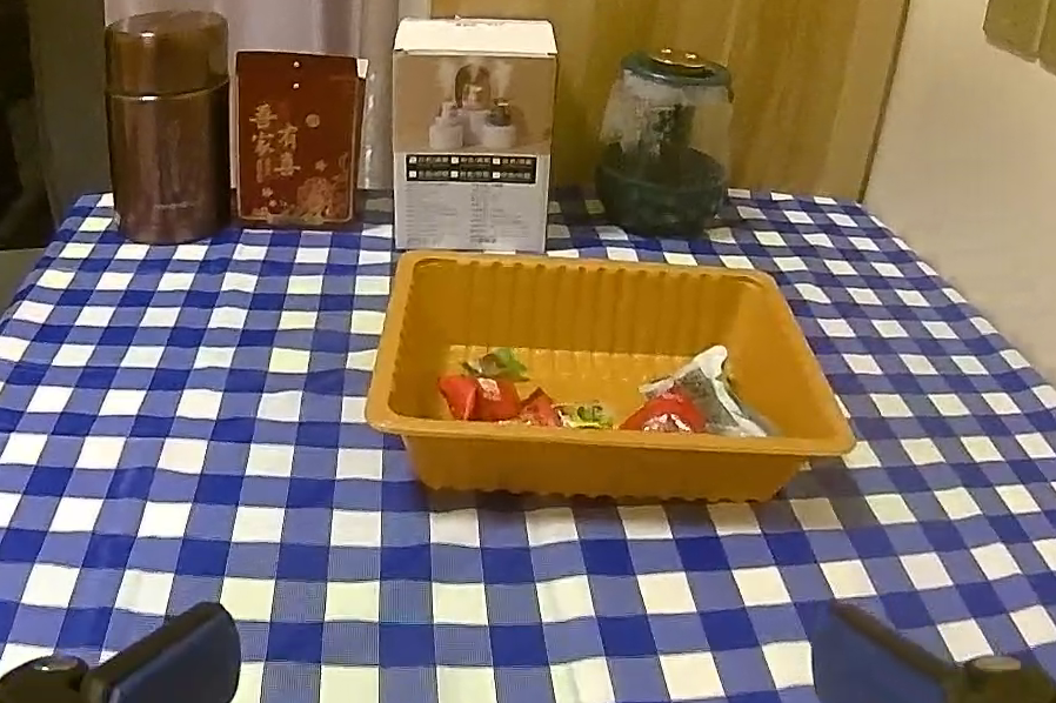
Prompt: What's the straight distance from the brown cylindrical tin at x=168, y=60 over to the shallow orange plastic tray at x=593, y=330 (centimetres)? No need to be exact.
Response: Around 42 centimetres

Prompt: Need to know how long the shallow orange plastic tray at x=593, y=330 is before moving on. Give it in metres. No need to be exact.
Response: Around 0.27 metres

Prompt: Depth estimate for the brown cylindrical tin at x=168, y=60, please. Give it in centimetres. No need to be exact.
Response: Around 65 centimetres

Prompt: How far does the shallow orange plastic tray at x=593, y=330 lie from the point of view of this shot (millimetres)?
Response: Around 635 millimetres

